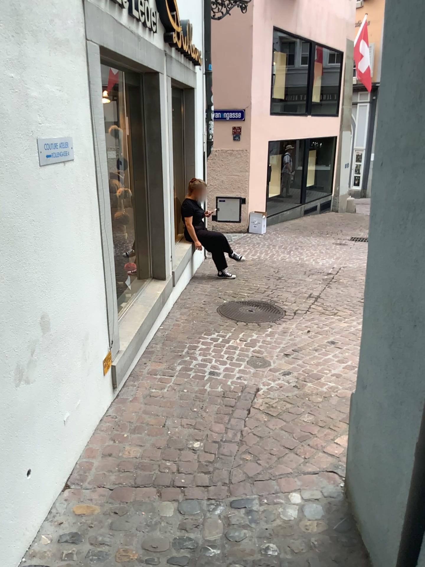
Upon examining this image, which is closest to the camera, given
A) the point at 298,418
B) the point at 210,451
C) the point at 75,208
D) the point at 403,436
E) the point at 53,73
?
the point at 403,436

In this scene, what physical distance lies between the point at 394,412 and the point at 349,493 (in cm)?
70

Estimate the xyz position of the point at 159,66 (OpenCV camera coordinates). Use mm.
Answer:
(-455, -1834, 4098)

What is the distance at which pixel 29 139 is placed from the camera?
1.83m

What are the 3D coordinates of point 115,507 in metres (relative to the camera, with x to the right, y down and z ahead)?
(-0.45, 1.07, 2.20)

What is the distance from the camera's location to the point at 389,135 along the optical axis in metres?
1.58

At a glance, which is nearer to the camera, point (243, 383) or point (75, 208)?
point (75, 208)

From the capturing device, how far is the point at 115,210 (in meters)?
4.17

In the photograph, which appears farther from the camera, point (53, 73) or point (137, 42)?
point (137, 42)

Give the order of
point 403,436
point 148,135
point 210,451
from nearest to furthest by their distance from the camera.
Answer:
point 403,436 < point 210,451 < point 148,135

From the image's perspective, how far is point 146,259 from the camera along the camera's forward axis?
15.2 ft

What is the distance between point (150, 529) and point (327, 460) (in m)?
1.00

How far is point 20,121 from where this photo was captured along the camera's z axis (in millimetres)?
1760

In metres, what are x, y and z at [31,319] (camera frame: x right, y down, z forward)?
(-0.73, 0.17, 1.90)

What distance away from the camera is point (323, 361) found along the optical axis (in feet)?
12.2

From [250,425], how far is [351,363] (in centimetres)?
117

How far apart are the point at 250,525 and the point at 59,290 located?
1373 millimetres

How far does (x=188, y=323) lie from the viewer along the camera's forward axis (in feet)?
15.1

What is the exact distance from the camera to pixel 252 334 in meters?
4.36

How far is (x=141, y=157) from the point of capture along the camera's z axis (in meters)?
4.31

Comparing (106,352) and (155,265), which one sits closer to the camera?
(106,352)

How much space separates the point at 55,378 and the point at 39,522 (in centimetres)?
61

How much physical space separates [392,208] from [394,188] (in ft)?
0.22
